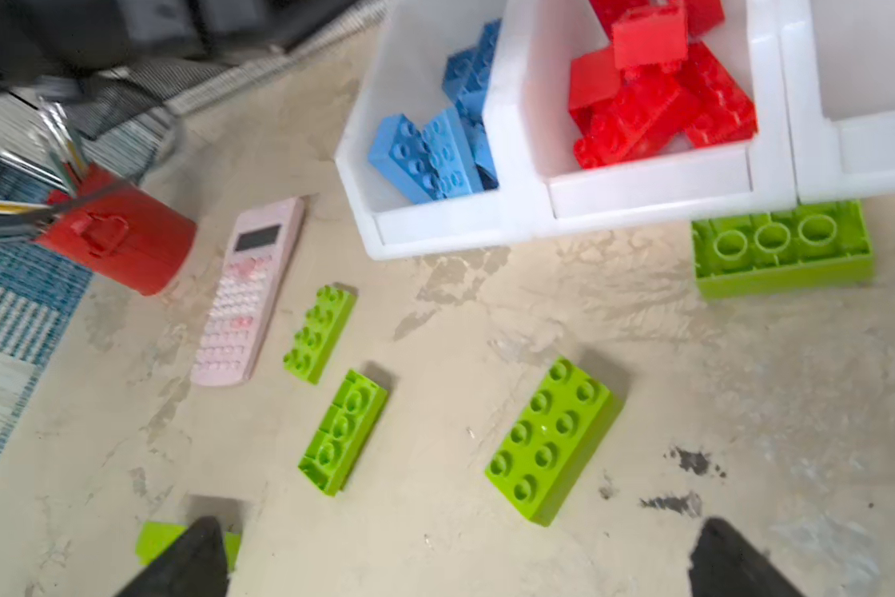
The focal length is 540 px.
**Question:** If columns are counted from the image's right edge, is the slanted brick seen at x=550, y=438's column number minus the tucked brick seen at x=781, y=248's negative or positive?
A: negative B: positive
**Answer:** B

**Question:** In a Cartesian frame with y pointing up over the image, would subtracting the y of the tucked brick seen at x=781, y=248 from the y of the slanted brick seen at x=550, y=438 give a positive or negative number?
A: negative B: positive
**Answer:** A

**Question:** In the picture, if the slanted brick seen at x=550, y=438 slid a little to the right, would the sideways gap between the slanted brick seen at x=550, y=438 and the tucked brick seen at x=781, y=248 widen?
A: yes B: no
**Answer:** B

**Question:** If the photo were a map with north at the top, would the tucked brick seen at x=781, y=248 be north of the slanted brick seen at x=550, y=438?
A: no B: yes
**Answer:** B

